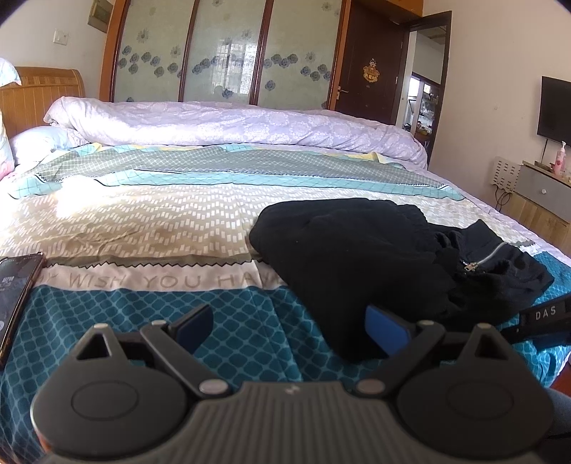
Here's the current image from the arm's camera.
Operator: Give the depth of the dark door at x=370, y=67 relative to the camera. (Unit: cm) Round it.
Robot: approx. 228 centimeters
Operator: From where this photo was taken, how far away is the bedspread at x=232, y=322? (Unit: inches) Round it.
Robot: approx. 7 inches
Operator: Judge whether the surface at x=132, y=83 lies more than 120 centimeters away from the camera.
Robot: yes
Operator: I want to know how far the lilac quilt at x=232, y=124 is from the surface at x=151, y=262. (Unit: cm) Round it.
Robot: approx. 91 centimeters
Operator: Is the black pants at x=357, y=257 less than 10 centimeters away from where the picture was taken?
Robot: no
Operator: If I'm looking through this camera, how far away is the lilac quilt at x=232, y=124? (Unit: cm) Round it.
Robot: approx. 99 centimeters
